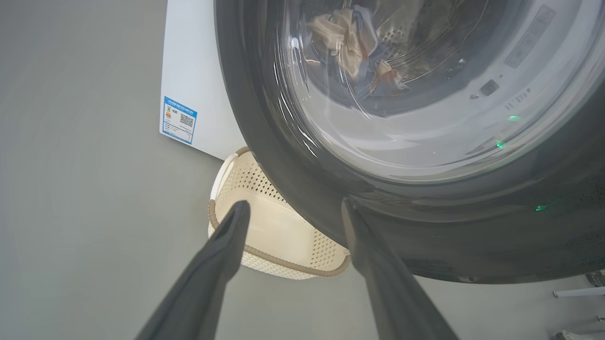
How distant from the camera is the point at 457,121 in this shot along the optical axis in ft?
1.32

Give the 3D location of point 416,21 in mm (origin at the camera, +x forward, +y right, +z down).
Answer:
(363, 183, -231)

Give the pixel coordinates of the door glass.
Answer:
(350, 42)

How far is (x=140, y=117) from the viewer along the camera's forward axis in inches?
20.70

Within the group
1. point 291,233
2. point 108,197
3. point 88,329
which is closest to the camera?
point 88,329

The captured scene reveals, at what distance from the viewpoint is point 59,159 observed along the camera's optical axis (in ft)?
1.32

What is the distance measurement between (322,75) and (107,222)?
456 mm

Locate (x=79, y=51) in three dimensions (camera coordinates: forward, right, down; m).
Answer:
(0.537, -0.551, -0.280)

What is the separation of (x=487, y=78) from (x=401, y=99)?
0.13 m

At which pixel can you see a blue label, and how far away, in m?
(179, 119), 0.478 m

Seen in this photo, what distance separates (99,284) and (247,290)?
237 mm

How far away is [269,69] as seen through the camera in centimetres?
33.7

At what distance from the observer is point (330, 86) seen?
1.358 ft

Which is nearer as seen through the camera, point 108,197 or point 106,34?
point 108,197

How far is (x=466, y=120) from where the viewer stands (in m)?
0.40

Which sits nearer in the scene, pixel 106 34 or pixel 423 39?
pixel 423 39

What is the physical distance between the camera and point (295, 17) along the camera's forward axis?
333 mm

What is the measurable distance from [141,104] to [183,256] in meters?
0.38

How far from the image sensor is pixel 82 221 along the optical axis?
0.37 m
